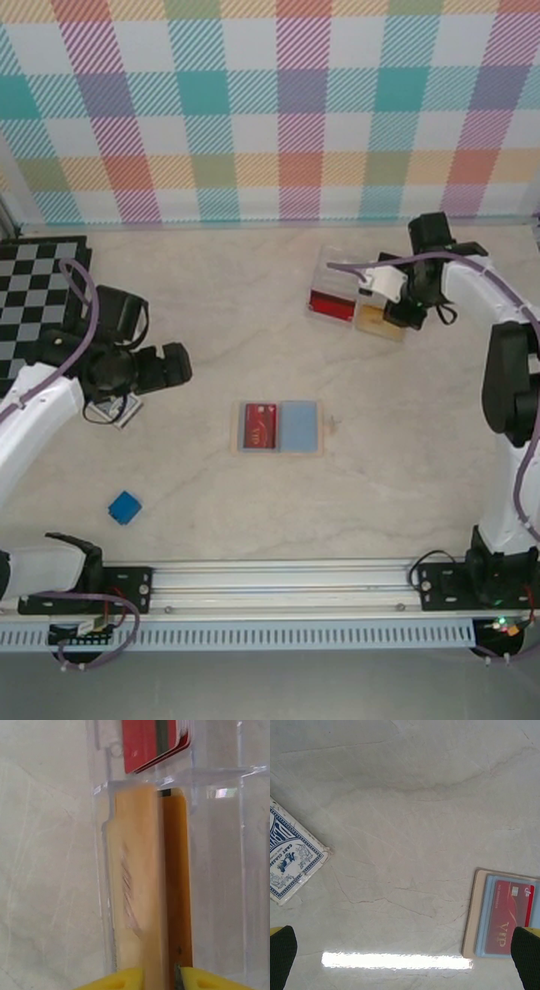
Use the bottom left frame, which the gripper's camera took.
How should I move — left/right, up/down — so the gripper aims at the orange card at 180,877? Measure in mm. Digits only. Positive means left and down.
[-5, -25]
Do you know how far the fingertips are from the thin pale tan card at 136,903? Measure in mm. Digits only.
28
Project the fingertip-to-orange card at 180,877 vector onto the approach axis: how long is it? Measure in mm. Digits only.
19
